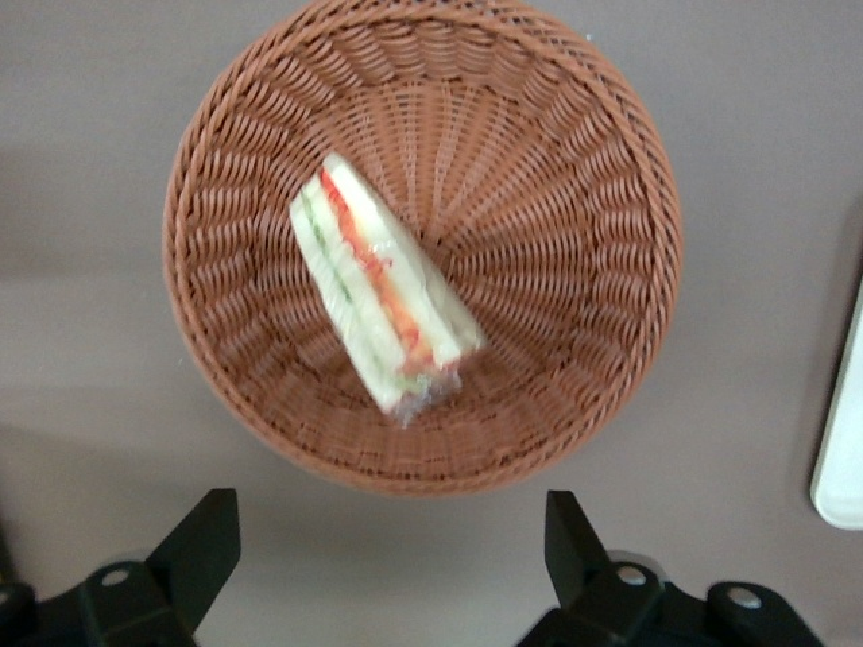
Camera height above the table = 34.4 cm
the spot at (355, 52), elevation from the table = 3.6 cm
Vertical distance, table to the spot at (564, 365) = 2.0 cm
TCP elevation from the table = 20.7 cm
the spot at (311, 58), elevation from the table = 4.3 cm
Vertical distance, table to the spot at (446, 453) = 3.7 cm
